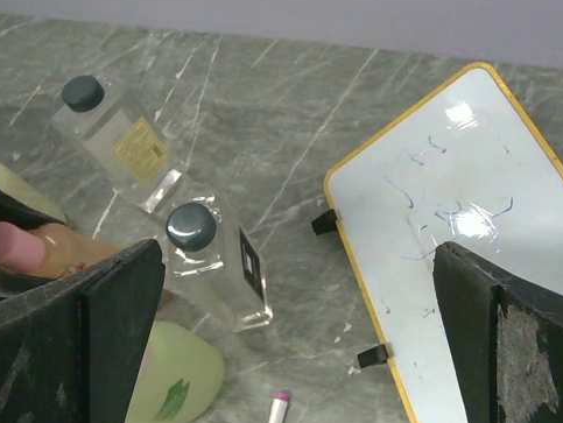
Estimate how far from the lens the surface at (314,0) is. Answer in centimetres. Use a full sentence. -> From the lens, the surface at (314,0) is about 59.6 cm away.
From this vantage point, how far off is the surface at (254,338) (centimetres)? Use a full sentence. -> The camera's distance to the surface at (254,338) comes out to 47.5 cm.
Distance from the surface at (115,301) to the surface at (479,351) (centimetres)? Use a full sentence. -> The Euclidean distance from the surface at (479,351) to the surface at (115,301) measures 9.0 cm.
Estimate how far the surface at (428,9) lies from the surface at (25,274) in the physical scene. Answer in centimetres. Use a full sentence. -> Between the surface at (25,274) and the surface at (428,9), the distance is 51.5 cm.
